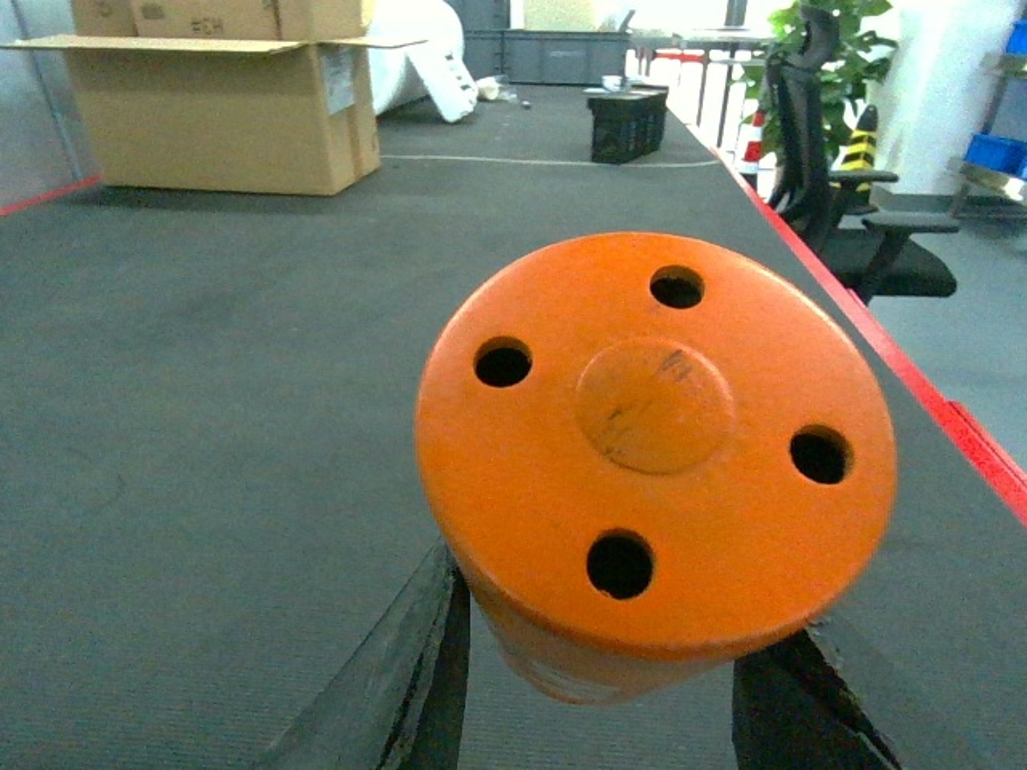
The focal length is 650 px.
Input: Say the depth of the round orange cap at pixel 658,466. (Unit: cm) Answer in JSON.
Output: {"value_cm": 6.2}
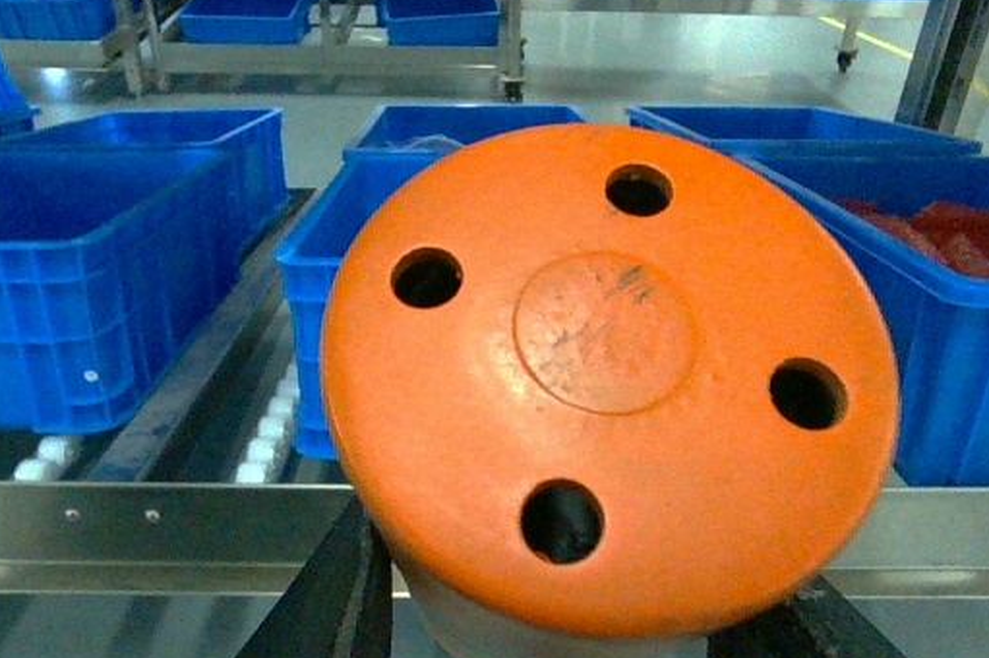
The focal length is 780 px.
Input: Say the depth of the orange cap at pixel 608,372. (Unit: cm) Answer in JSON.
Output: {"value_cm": 6.6}
